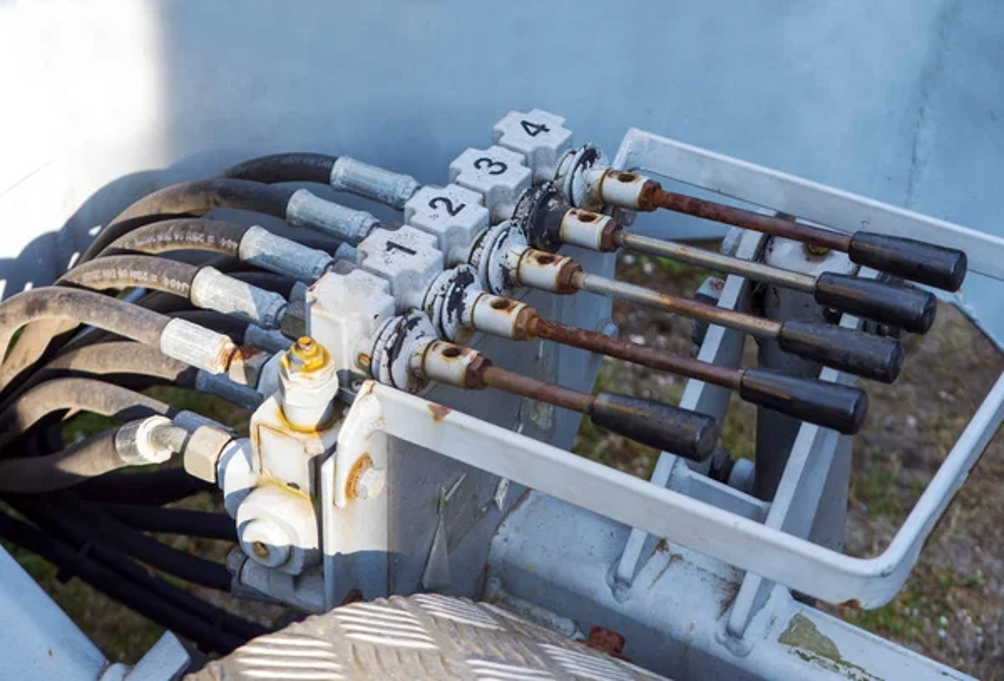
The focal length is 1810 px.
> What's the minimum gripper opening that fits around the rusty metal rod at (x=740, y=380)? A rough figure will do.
About 11mm.
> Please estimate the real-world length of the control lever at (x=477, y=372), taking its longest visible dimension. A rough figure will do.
Around 216mm, longest side.
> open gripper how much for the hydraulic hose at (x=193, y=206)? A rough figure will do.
25mm
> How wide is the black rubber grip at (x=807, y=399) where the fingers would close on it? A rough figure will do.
24mm
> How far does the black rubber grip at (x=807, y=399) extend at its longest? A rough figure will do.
It measures roughly 75mm.
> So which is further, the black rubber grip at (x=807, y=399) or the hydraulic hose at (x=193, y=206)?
The farther one is the hydraulic hose.
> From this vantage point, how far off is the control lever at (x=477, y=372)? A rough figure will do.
1108mm or so.
